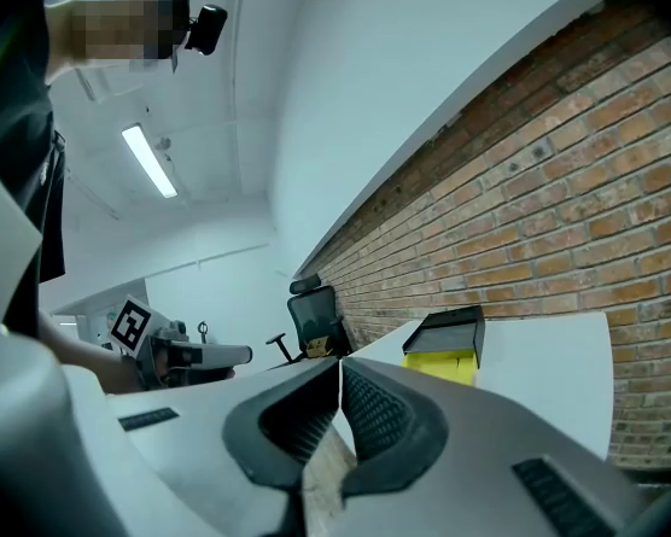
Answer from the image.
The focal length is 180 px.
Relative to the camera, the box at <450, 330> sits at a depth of 48 centimeters.
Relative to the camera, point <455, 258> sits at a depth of 61 centimeters.
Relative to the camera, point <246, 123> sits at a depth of 170 centimeters.
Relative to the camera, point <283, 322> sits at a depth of 285 centimeters.
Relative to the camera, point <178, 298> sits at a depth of 236 centimeters.
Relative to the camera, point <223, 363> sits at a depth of 20 centimeters.
